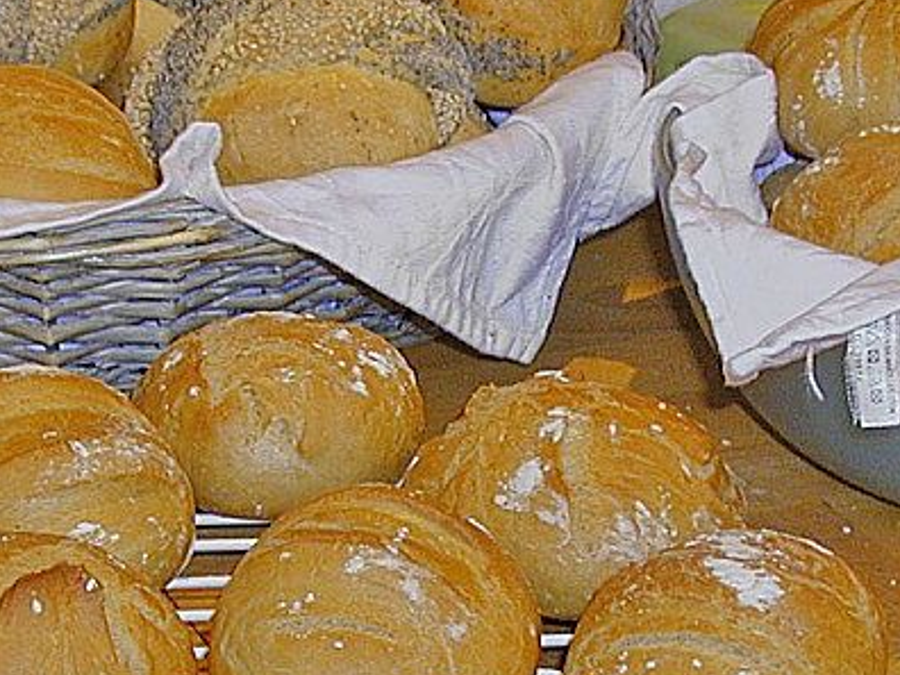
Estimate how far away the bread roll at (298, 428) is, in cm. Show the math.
Edges: (133, 401), (424, 401)
Physical span ≈ 12.0 cm
Span in the image = 424 - 133 = 291 px
Focal length ≈ 2260 px
Distance from the camera = focal length * physical span / span in the image = 2260 * 12.0 / 291 = 93.2 cm
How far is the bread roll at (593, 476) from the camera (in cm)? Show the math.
Edges: (400, 480), (743, 505)
Physical span ≈ 13.4 cm
Span in the image = sqrt((743 - 400)^2 + (505 - 480)^2) = 344 px
Distance from the camera = focal length * physical span / span in the image = 2260 * 13.4 / 344 = 88.0 cm
